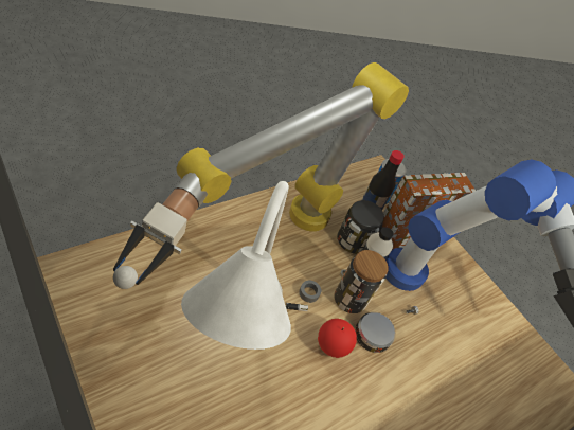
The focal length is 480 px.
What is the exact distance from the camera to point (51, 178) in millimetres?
2239

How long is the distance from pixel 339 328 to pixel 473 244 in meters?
1.771

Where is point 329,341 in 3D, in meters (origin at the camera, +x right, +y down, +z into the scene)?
(0.087, 0.256, 0.972)

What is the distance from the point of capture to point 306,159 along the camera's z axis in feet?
8.772

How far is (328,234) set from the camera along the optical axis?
123.1 centimetres

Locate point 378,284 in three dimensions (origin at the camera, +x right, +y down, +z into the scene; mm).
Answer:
(191, 144, 1002)

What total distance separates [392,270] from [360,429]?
0.377 meters

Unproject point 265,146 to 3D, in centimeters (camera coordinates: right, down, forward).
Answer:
(-4.5, -14.1, 99.9)

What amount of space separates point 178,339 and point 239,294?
0.456 m

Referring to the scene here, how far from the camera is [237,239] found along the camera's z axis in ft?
3.816

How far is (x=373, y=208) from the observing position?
3.811 feet

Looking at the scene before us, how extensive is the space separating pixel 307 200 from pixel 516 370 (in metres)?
0.614

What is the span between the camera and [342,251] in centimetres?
120.6

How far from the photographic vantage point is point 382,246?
109.9 centimetres

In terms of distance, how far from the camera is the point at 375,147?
2.858 m

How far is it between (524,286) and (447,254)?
1.393m

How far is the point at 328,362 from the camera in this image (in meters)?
1.009

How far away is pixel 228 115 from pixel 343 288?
1.922 metres
